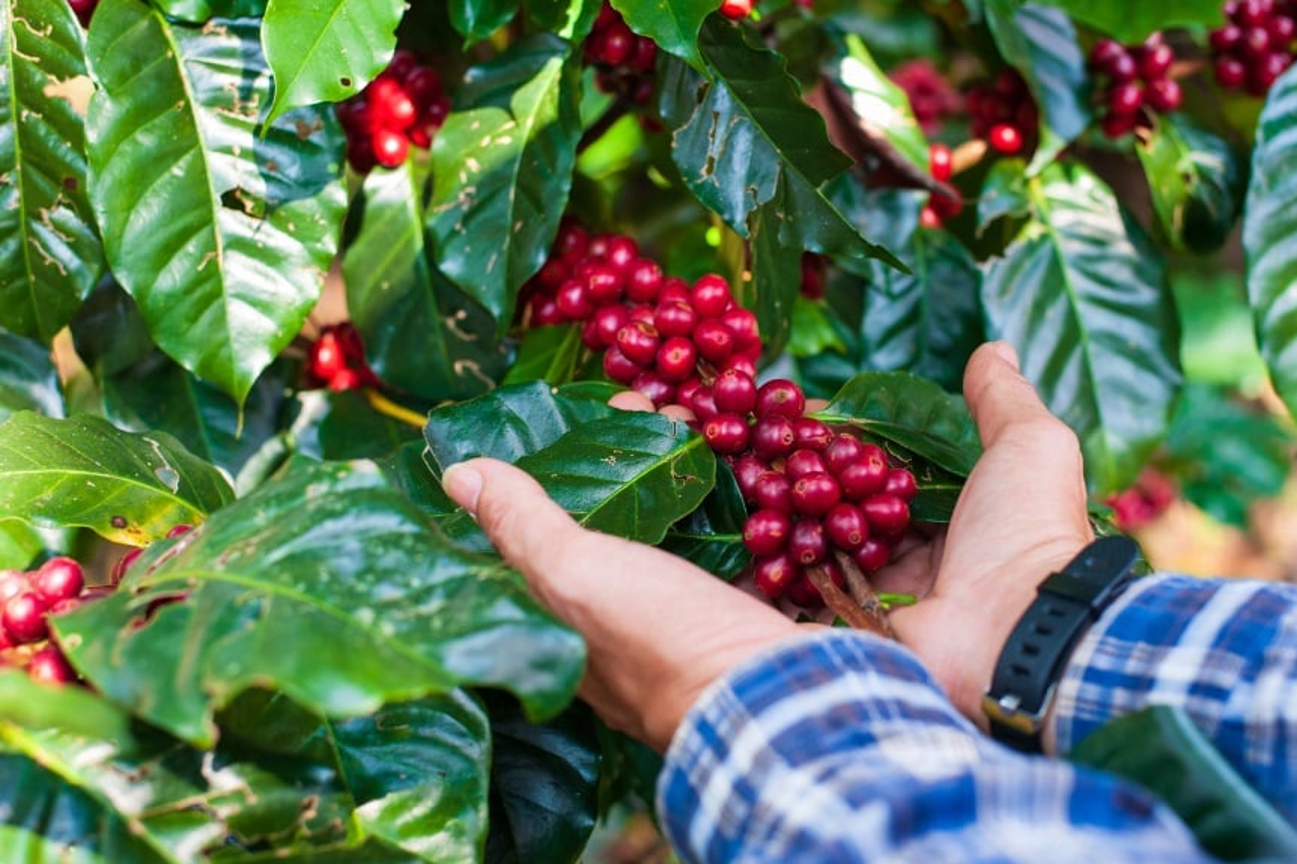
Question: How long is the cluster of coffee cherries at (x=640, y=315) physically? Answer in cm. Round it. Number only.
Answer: 8

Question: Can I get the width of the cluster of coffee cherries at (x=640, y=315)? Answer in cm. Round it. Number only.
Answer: 4

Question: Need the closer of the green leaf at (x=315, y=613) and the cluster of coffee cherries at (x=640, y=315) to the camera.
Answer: green leaf

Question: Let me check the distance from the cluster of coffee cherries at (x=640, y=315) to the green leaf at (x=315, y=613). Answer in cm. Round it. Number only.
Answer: 23

